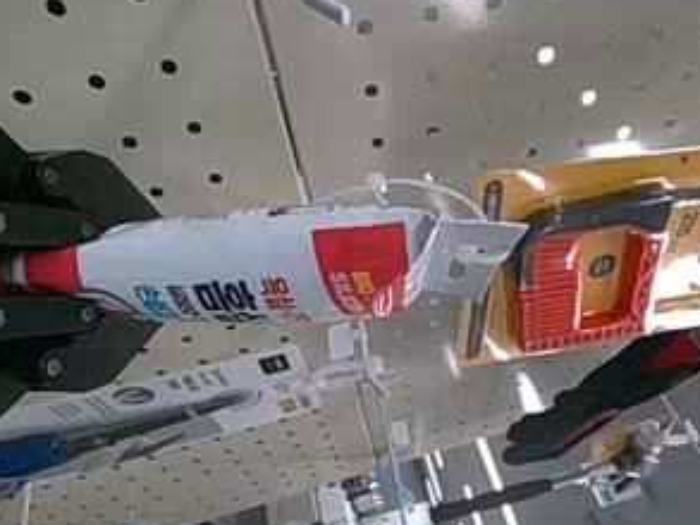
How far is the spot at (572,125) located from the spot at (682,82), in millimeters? 65
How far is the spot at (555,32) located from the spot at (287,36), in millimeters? 125
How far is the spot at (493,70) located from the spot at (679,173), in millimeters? 97
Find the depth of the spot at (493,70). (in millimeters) 248
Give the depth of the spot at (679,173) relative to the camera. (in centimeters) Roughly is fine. 22
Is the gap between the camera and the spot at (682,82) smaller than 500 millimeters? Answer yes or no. Yes.
